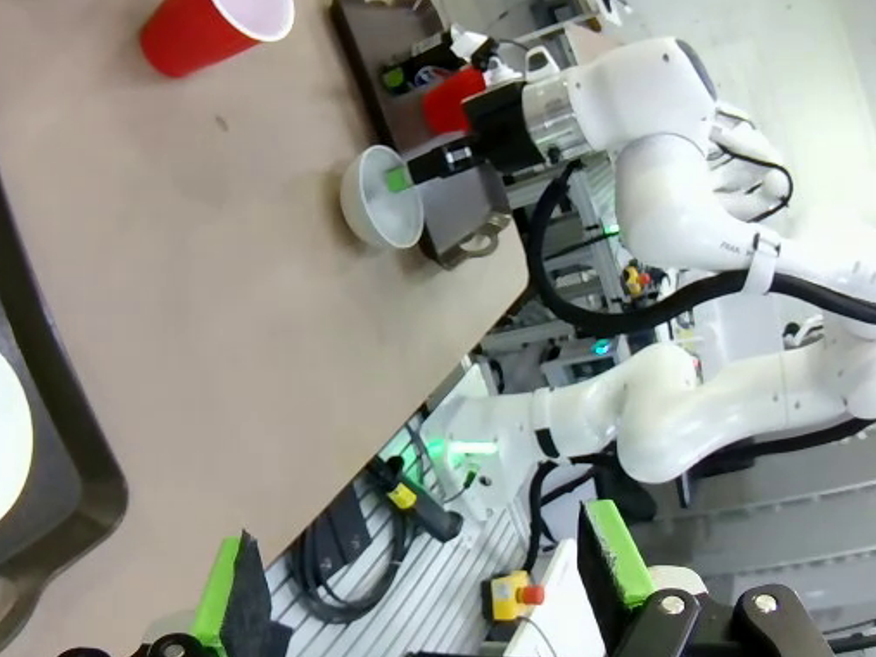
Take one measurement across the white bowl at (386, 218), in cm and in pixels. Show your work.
True span ≈ 11.5 cm
Edge pixels: (358, 157), (403, 247)
Span in pixels = √((403 - 358)² + (247 - 157)²) = 101 px
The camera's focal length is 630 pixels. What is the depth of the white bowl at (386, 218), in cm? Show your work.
Distance = focal length · true span / span in pixels = 630 · 11.5 / 101 = 71.7 cm
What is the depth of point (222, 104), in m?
0.61
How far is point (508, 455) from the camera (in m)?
1.03
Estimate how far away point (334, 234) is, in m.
0.72
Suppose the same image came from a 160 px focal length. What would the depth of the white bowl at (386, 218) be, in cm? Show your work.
Distance = focal length · true span / span in pixels = 160 · 11.5 / 101 = 18.2 cm
